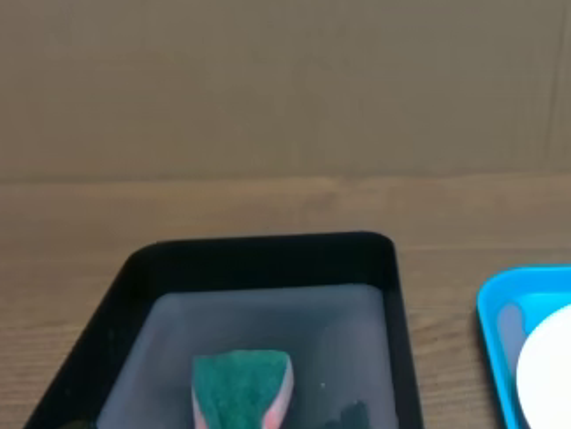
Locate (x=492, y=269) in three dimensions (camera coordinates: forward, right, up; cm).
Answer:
(42.8, 16.3, -4.3)

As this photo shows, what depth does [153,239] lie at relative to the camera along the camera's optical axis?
532mm

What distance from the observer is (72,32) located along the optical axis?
2.026ft

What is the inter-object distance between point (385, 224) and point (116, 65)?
12.68 inches

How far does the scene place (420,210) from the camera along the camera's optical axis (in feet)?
1.75

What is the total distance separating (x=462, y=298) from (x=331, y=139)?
0.889 ft

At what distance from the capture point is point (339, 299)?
1.356ft

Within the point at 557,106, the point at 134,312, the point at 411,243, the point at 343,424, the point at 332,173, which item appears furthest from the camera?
the point at 332,173

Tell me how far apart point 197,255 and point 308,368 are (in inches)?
4.97

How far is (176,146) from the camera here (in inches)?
25.67

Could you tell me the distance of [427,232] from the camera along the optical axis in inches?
19.37

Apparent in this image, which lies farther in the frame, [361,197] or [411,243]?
[361,197]

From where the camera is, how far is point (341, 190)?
0.59 meters

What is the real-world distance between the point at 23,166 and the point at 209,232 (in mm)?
279

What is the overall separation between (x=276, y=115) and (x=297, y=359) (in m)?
0.32

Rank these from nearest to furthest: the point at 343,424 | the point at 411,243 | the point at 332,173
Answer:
the point at 343,424
the point at 411,243
the point at 332,173

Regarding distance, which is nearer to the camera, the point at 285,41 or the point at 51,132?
the point at 285,41

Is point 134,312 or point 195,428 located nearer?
point 195,428

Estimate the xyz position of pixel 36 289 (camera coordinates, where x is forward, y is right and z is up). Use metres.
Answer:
(0.479, -0.191, -0.059)

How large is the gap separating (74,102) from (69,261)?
209 millimetres

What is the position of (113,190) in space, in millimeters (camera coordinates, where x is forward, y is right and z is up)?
(647, -178, 24)

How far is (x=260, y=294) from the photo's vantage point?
0.43m

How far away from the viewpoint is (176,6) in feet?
1.93
